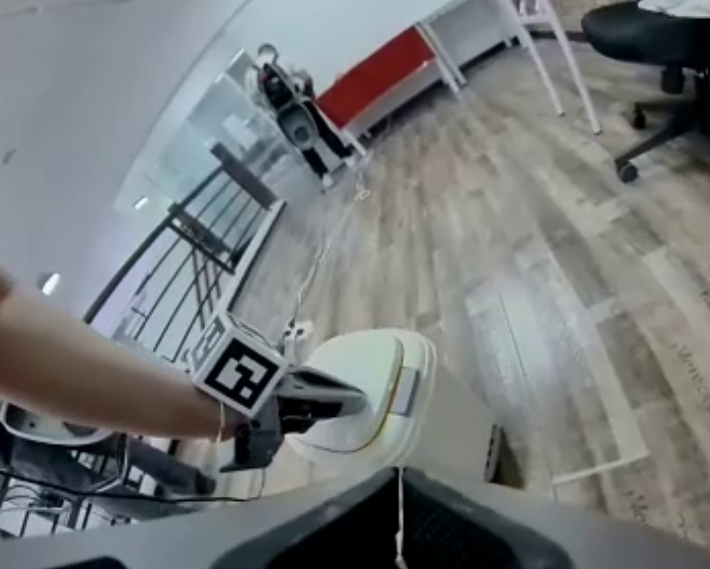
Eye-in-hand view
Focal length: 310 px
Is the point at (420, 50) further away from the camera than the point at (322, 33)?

No

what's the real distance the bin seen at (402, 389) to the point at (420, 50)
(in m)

3.03

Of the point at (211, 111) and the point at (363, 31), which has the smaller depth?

point at (363, 31)

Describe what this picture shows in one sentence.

An arm with a marker cube and a dark gripper at its end reaches toward the lid of a pale bin, while someone stands near a red panel in the background.

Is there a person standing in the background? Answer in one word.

Yes

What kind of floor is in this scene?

The floor is covered in greyish-brown wood-look planks.

